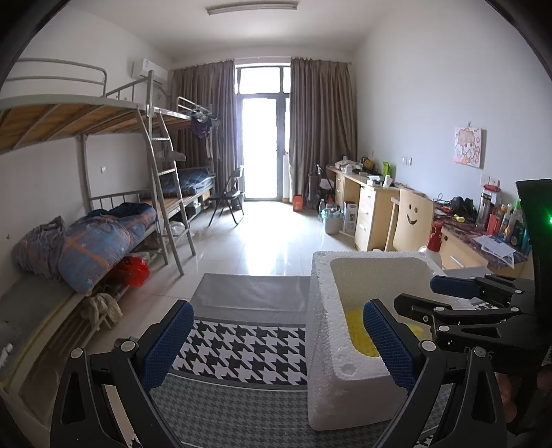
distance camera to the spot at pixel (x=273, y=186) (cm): 379.8
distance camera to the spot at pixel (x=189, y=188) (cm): 268.3
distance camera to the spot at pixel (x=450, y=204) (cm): 112.8
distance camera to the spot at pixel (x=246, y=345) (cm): 31.1
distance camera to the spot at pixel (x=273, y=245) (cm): 231.9
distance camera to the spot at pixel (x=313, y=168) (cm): 344.6
